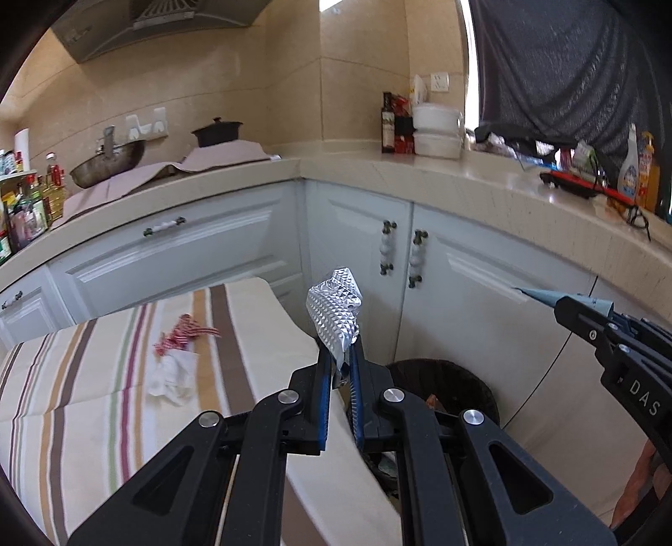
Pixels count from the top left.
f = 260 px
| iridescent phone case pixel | Not in this picture |
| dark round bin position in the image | (445, 382) |
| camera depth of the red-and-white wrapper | 28.6 cm |
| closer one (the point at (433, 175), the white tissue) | The white tissue |
